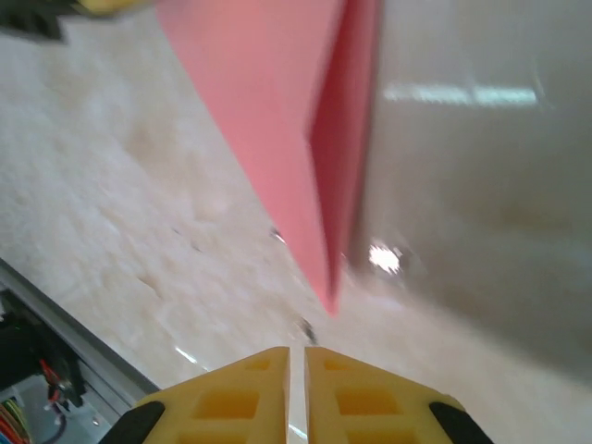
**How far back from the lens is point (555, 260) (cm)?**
8.1 cm.

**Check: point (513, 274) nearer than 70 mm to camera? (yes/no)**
No.

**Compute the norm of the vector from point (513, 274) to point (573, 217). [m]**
0.018 m.

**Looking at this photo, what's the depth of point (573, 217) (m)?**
0.077 m.

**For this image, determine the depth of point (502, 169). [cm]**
8.2 cm.

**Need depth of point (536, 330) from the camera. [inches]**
3.4 in.

